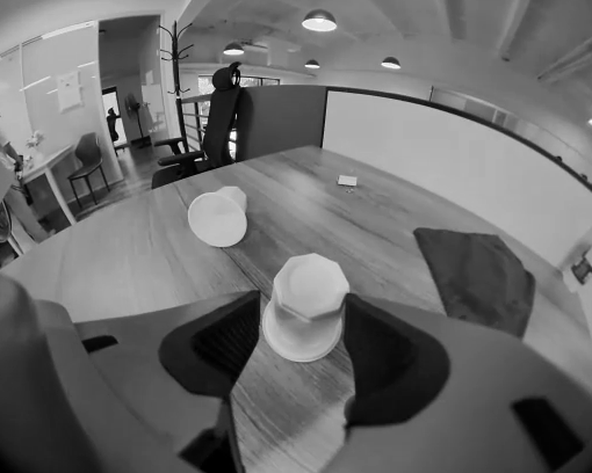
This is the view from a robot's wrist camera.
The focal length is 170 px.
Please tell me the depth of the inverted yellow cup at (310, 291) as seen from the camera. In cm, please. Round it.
The inverted yellow cup at (310, 291) sits about 11cm away.
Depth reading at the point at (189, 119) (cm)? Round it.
It's roughly 201cm from the lens.
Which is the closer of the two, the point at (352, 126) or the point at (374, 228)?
The point at (374, 228) sits closer.
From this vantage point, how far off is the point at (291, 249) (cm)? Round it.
23cm from the camera.
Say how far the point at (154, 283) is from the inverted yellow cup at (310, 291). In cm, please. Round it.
Estimated: 19cm.
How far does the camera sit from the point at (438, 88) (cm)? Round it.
That's 265cm.
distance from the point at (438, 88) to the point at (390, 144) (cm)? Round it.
519cm or so.
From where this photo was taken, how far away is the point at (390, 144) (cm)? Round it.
40cm.
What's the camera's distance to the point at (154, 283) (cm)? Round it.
Maybe 18cm.
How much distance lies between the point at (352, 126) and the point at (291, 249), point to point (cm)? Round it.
My estimate is 45cm.
